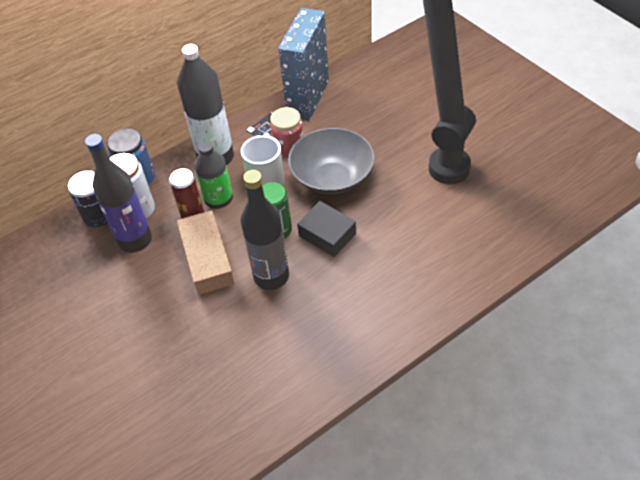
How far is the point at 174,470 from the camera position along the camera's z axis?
1.278 meters

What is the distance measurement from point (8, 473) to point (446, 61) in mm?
1104

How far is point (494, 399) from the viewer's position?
2111 mm

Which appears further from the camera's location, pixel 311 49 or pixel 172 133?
pixel 172 133

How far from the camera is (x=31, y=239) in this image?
63.73 inches

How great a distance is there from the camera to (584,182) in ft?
5.338

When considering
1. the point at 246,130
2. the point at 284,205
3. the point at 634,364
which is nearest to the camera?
the point at 284,205

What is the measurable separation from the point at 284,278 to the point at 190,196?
10.48 inches

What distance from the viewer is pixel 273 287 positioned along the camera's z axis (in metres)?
1.492

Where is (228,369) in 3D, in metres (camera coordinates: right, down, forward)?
(-0.174, 0.246, 1.393)

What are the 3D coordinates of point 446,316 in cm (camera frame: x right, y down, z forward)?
(24.8, 15.0, 143.6)

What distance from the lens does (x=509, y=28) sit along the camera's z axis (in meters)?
3.150

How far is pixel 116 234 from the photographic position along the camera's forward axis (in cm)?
153.7

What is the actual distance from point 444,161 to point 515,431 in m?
0.872

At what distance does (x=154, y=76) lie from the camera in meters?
2.035

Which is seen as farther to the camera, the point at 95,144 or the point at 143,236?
the point at 143,236

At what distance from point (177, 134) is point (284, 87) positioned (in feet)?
1.981

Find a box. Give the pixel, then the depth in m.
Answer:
[205, 253], 1.506 m
